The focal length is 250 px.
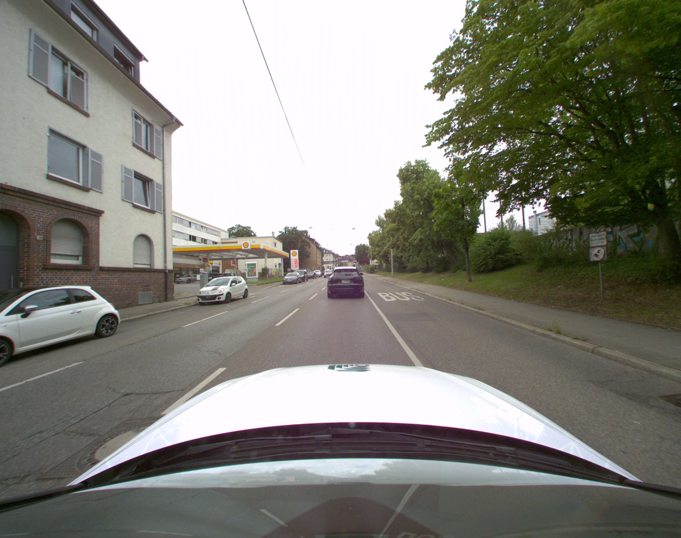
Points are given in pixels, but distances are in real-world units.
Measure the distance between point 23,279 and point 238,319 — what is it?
7118 mm

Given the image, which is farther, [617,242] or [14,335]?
[617,242]

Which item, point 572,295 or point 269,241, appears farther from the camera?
point 269,241

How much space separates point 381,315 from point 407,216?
21.4 m

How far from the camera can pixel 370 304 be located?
35.7ft

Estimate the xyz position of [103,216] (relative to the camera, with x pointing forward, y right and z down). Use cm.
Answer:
(1112, -1055, -219)

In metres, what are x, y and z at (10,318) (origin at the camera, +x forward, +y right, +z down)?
(5.05, -6.64, 1.00)

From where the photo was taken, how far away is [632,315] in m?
5.89

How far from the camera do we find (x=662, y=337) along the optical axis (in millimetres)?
4593

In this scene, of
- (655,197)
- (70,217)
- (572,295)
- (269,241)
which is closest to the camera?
(655,197)

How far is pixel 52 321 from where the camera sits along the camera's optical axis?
5755mm

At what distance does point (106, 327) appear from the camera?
7013 millimetres

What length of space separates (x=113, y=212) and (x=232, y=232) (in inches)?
2620

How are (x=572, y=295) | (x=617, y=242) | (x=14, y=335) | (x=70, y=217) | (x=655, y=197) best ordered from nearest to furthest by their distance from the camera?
1. (x=14, y=335)
2. (x=655, y=197)
3. (x=572, y=295)
4. (x=70, y=217)
5. (x=617, y=242)

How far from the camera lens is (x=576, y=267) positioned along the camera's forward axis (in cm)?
1160

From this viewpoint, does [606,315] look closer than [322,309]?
Yes

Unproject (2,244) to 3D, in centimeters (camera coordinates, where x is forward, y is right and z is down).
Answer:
(810, -1089, -72)

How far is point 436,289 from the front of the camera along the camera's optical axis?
50.0 feet

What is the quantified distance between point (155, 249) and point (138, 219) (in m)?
1.82

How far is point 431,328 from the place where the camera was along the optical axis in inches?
250

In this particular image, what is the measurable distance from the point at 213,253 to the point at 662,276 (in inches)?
1786

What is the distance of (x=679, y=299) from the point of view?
20.2ft

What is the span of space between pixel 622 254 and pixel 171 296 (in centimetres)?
2313
